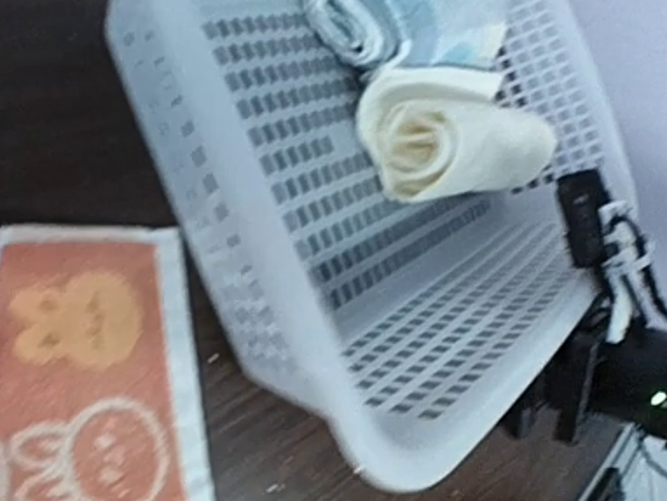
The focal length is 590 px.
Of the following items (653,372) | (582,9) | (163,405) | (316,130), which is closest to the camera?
(163,405)

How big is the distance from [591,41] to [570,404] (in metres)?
0.434

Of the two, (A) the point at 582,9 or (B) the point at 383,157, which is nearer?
(B) the point at 383,157

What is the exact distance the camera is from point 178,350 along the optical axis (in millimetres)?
253

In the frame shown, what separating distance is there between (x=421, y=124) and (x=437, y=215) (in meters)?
0.094

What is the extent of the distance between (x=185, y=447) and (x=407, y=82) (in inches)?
9.14

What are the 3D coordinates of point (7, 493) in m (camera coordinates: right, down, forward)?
(-0.122, 0.092, 0.186)

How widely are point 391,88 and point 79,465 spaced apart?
0.843 feet

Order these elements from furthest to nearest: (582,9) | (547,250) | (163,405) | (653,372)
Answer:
(582,9)
(547,250)
(653,372)
(163,405)

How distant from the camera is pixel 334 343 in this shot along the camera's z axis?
174mm

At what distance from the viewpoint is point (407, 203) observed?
34.2 centimetres

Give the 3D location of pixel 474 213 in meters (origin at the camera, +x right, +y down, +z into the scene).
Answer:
(0.105, -0.027, 0.429)

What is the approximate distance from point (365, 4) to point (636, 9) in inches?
14.70

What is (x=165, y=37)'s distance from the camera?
0.512ft

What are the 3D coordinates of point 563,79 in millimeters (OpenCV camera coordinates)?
(171, -126, 403)

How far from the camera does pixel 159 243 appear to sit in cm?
25.5

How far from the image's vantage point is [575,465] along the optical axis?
492 mm

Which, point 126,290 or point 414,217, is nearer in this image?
point 126,290

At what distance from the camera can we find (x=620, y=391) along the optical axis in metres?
0.287

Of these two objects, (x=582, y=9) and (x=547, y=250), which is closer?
(x=547, y=250)

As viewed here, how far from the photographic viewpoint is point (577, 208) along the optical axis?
0.305 metres

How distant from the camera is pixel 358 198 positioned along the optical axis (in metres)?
0.349

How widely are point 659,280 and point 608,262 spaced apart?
33.9 cm
